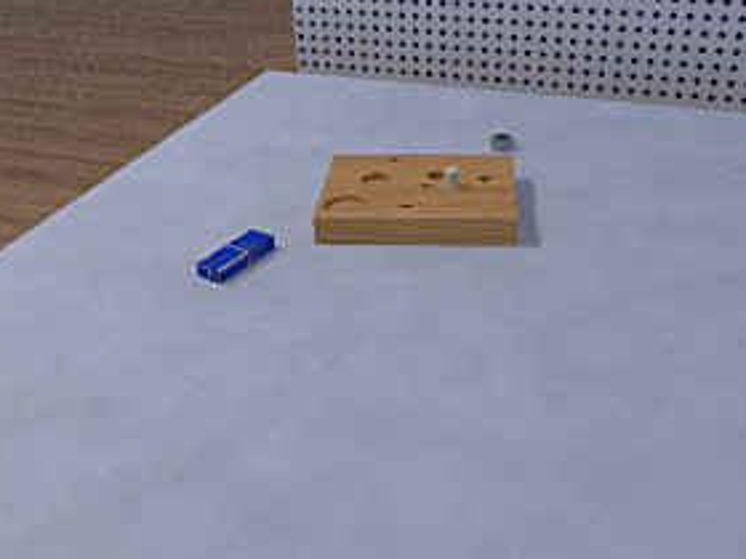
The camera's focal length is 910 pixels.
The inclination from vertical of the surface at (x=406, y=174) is 89°.
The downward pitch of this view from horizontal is 31°.
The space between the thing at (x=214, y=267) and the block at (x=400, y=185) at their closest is 4 cm.
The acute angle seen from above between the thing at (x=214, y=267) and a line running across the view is 55°.
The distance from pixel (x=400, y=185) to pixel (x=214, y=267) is 23 cm.
